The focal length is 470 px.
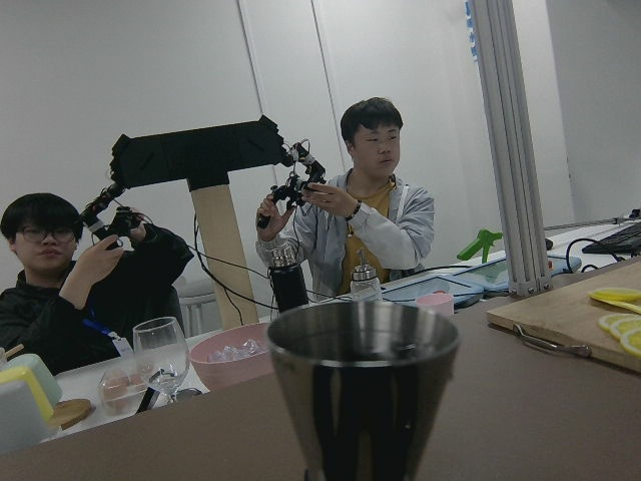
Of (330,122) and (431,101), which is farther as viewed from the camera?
(431,101)

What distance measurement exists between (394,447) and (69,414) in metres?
0.877

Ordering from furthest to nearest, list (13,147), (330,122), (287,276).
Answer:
(330,122) → (13,147) → (287,276)

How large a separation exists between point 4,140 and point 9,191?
0.765 feet

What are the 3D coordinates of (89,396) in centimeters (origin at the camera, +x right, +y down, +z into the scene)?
(-49.2, 32.5, 98.8)

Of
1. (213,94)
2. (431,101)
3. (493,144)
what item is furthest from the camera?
(431,101)

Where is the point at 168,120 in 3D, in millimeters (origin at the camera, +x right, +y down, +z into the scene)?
(-780, -627, 2385)

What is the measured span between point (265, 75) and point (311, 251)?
1280 mm

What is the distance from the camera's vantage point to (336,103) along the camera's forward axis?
2700 millimetres

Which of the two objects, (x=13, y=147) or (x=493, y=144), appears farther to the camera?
(x=13, y=147)

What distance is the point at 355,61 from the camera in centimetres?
273.2

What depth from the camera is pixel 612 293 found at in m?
0.627

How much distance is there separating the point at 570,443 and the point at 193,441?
0.369m

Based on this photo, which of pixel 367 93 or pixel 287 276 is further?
pixel 367 93

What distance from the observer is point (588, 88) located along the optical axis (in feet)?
8.048

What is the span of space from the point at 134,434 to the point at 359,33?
2660 millimetres

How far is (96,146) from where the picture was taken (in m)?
2.268

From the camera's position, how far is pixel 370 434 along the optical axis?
7.90 inches

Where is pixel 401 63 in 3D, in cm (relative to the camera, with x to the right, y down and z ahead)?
(48.8, -109.7, 284.7)

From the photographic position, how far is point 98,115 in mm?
2263

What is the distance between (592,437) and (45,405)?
0.711m

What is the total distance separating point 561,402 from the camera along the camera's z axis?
0.448 meters

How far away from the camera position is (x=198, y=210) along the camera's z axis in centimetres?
120.3
